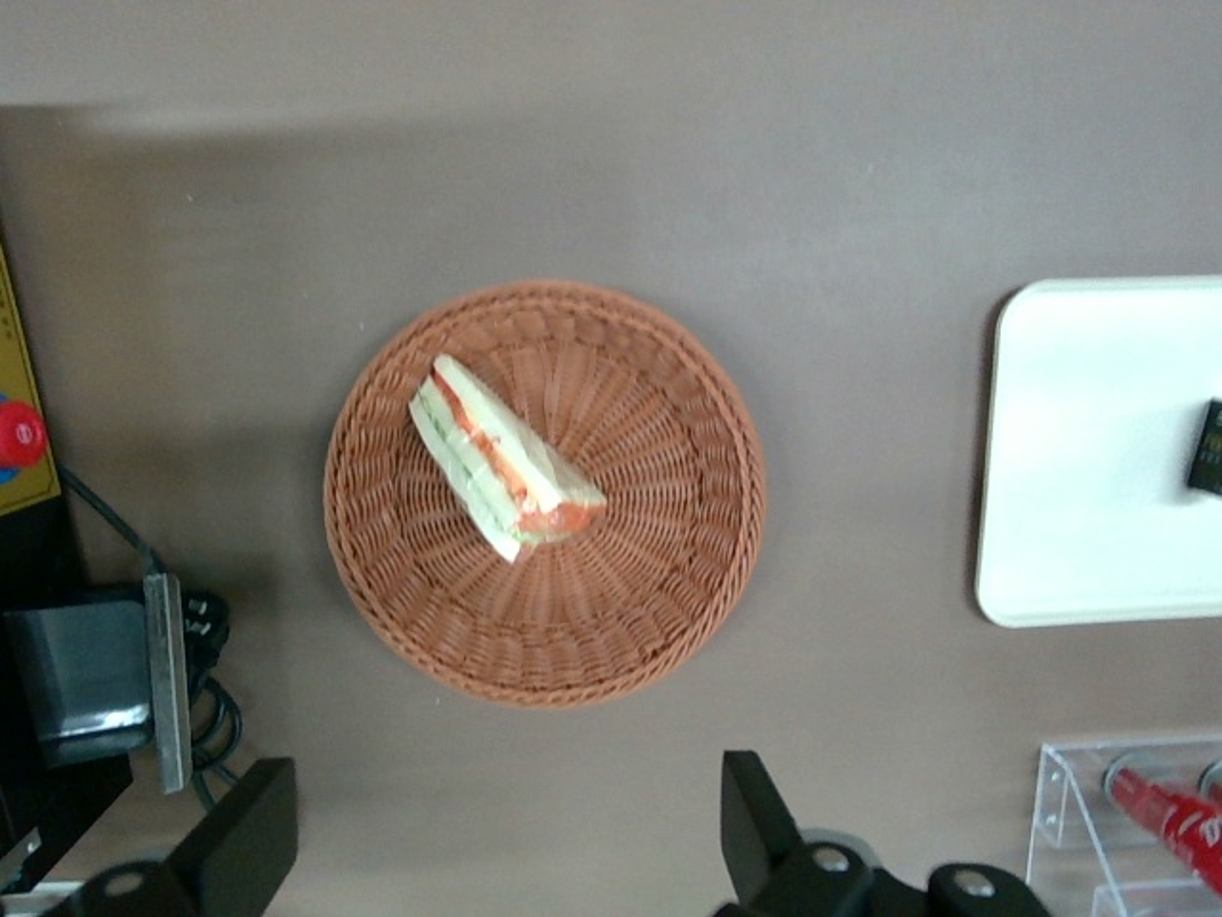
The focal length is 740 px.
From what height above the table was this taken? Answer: 537 mm
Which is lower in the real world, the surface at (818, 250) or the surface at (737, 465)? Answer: The surface at (818, 250)
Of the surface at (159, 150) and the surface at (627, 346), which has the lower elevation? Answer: The surface at (159, 150)
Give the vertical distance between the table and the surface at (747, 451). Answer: 43 mm
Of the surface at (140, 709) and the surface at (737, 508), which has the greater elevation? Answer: The surface at (140, 709)
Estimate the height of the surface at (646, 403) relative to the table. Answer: 18 mm
